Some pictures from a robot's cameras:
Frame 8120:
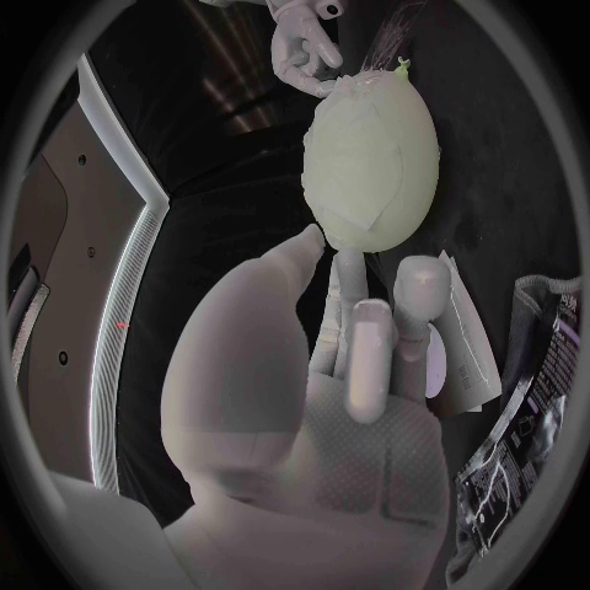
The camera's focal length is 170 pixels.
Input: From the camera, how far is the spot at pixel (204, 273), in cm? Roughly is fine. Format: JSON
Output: {"estimate_cm": 96}
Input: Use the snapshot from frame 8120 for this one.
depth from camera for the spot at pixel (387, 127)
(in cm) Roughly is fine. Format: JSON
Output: {"estimate_cm": 9}
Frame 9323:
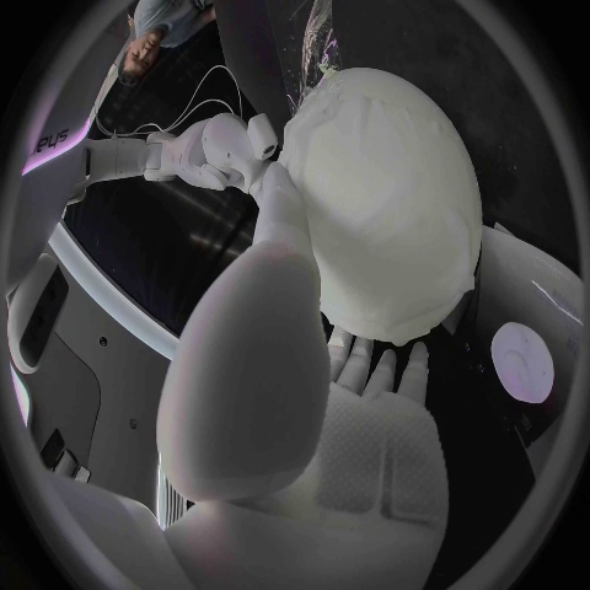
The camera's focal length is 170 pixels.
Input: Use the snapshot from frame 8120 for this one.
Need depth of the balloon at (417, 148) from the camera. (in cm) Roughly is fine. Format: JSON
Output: {"estimate_cm": 9}
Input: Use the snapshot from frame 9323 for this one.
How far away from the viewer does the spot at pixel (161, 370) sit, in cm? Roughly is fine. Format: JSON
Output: {"estimate_cm": 126}
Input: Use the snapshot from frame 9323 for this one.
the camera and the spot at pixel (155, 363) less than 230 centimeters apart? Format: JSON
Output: {"estimate": true}
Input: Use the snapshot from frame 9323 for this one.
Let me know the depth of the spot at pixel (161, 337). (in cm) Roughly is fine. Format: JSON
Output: {"estimate_cm": 134}
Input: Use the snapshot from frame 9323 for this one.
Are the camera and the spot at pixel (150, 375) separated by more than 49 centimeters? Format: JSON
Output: {"estimate": true}
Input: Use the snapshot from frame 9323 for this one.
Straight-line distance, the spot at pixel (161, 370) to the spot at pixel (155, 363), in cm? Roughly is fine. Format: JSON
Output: {"estimate_cm": 9}
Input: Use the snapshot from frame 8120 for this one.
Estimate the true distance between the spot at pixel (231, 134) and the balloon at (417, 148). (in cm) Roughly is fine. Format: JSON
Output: {"estimate_cm": 158}
